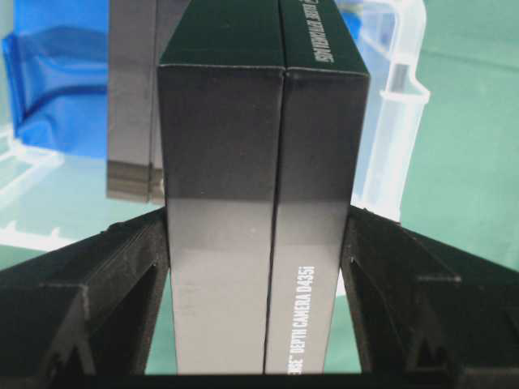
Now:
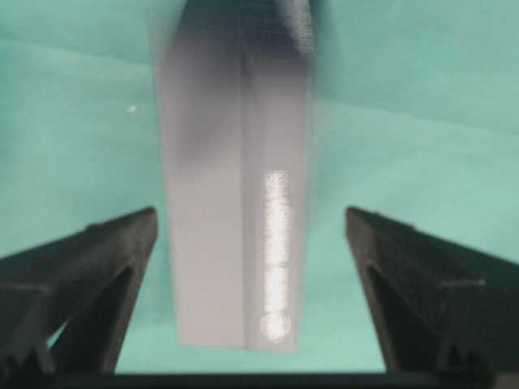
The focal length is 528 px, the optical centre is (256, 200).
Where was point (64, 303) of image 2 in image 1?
on the gripper
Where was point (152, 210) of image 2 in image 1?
on the gripper
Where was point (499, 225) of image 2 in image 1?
hidden
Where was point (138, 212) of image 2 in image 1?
on the gripper
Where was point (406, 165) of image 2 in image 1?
[333, 317]
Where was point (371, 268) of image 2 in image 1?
on the gripper
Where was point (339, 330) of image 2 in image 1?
out of view
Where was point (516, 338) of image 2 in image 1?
on the gripper
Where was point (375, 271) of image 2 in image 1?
on the gripper
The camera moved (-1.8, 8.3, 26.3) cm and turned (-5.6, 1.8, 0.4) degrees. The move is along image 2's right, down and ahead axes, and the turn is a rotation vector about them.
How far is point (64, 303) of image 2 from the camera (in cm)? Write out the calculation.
In image 1: it moves with the camera, so can't triangulate
Depth by eye ≈ 9.8 cm
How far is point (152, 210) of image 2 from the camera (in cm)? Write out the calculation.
In image 1: it moves with the camera, so can't triangulate
Depth by eye ≈ 15.1 cm
